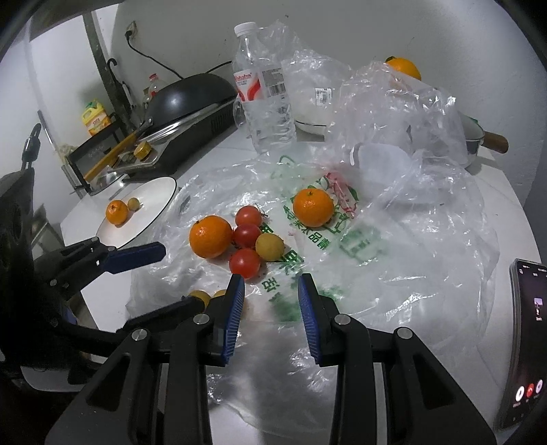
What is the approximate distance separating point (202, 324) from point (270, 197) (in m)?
0.191

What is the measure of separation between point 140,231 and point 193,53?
2.311ft

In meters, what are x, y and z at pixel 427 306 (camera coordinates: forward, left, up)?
(0.117, -0.118, -0.062)

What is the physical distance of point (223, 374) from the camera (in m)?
0.126

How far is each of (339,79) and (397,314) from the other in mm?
353

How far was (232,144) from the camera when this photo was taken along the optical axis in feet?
1.461

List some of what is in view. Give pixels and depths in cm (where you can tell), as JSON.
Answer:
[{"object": "phone", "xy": [528, 342]}, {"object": "tomato", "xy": [244, 262], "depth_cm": 17.4}, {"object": "black wok", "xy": [191, 96], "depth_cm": 44.3}]

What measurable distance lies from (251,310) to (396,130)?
0.687ft

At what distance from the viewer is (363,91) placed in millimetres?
166

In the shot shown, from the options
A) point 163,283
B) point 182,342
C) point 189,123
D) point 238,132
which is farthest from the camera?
point 238,132

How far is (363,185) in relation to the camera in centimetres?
18.0

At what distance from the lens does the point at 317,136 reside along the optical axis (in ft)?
1.196

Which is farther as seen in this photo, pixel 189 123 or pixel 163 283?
pixel 189 123

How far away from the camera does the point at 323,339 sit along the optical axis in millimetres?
71

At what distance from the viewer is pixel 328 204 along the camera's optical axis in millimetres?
195

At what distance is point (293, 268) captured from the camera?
0.600 ft

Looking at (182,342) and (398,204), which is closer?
(182,342)

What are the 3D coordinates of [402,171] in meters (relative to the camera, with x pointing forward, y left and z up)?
(0.161, -0.121, 0.048)
